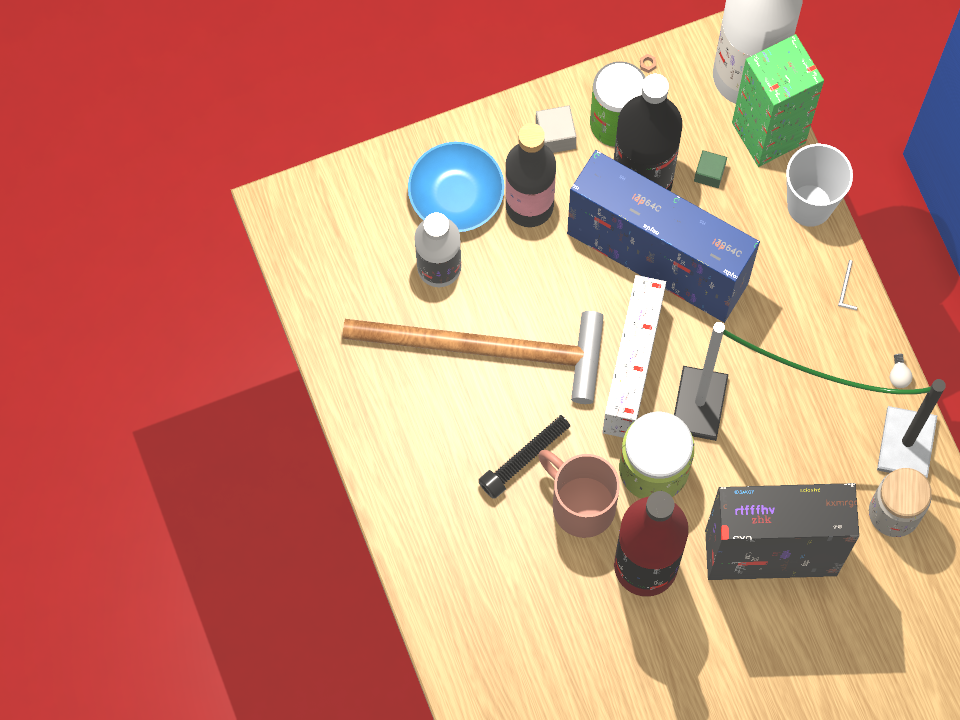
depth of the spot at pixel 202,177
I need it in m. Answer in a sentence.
I'd say 4.28 m.

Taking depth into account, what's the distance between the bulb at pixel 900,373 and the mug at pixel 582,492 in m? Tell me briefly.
~0.41 m

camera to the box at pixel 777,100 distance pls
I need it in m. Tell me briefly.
Around 3.14 m.

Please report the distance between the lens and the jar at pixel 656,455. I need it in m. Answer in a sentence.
Its depth is about 3.10 m.

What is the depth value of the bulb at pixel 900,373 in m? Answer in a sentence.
It's 3.22 m away.

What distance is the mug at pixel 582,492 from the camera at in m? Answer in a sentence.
I'd estimate 3.21 m.

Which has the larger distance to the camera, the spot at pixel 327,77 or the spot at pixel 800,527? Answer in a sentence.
My answer is the spot at pixel 327,77.

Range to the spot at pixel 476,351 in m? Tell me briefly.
3.24 m.

